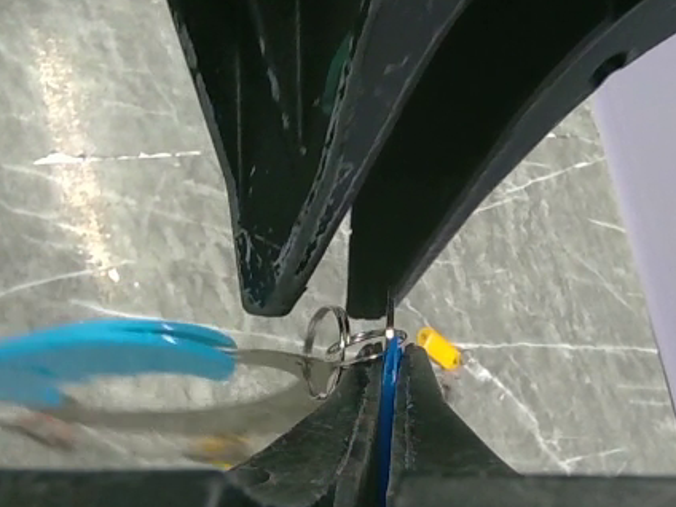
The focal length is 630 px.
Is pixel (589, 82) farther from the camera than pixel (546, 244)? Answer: no
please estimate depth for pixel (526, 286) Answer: It's roughly 0.634 metres from the lens.
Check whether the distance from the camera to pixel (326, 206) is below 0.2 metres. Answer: yes
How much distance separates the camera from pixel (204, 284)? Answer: Depth: 0.483 metres.
